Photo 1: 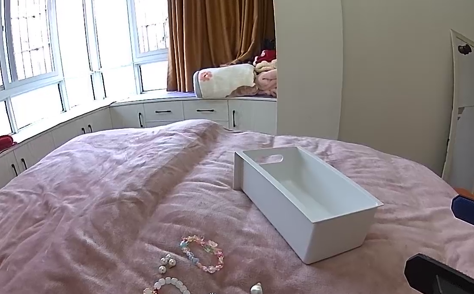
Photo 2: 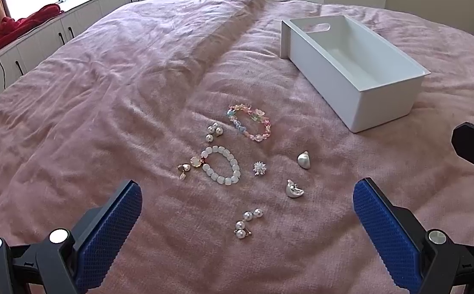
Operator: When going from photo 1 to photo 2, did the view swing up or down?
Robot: down
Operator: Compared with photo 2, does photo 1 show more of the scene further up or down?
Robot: up
